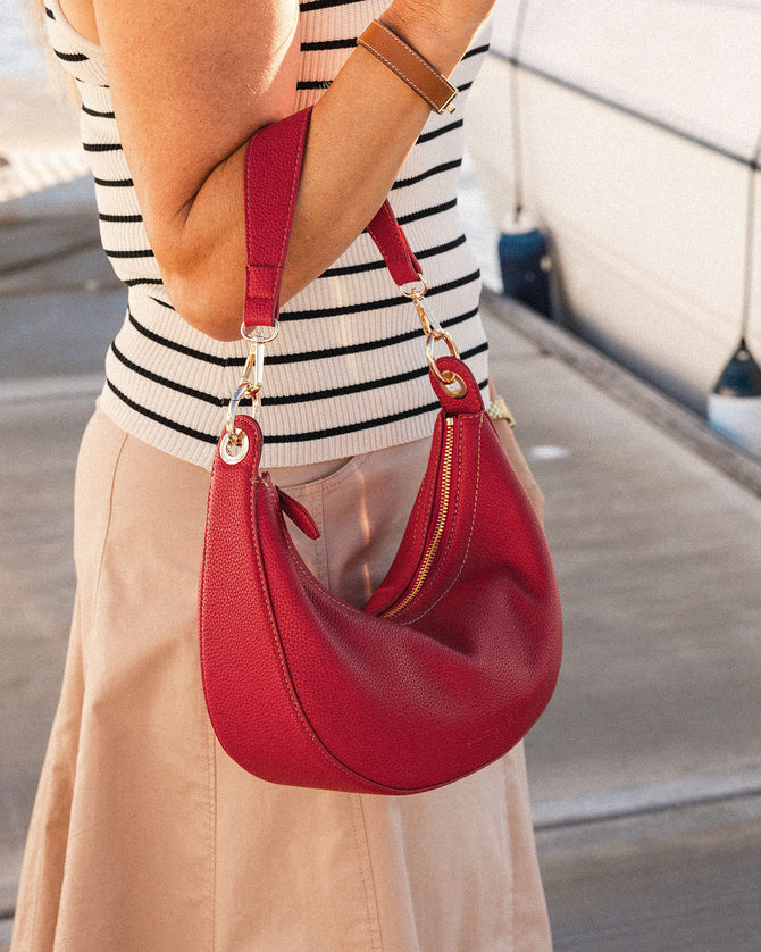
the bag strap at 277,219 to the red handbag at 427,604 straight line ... 1.1 feet.
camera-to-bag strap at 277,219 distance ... 3.8 feet.
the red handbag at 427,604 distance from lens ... 4.3 feet.
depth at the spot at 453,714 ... 4.1 feet.
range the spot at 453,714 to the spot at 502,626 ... 0.3 feet.
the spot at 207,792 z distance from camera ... 4.7 feet.
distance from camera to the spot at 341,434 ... 4.5 feet.
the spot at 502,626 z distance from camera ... 4.3 feet.
